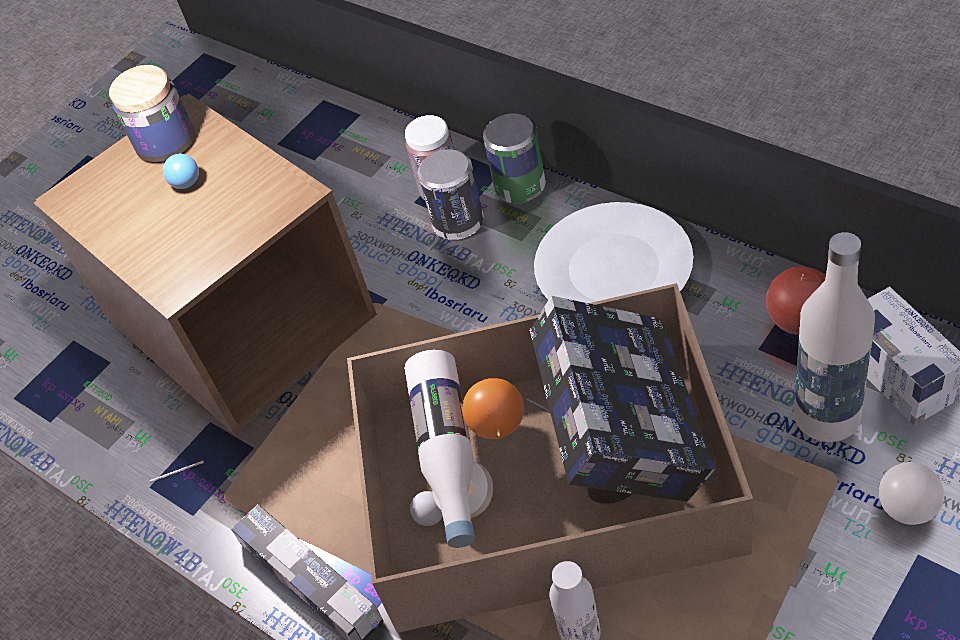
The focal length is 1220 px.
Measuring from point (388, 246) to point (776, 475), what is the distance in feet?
2.08

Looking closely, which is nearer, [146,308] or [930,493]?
[930,493]

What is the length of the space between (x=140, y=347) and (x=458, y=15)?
191.5 centimetres

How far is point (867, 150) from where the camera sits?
9.060 ft

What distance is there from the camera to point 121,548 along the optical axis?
241.9 cm

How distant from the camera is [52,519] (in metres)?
2.49

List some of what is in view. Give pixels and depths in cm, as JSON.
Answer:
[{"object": "can", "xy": [514, 158], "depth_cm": 165.3}, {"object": "box", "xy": [911, 359], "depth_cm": 136.8}]

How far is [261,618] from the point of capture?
1.38 m

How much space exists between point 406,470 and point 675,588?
1.160 ft

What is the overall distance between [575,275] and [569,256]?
0.112 ft

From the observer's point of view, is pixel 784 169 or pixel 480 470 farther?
pixel 784 169

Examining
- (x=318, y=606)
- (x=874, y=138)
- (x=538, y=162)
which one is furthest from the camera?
(x=874, y=138)

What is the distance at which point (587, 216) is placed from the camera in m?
1.67

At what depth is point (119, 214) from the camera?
4.889 feet

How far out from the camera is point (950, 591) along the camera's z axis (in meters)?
1.27

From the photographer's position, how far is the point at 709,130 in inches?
62.04

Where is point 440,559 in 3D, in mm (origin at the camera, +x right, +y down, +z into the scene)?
(-45, 273, 1389)

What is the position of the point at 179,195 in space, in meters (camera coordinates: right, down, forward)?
(-0.369, -0.153, 1.494)
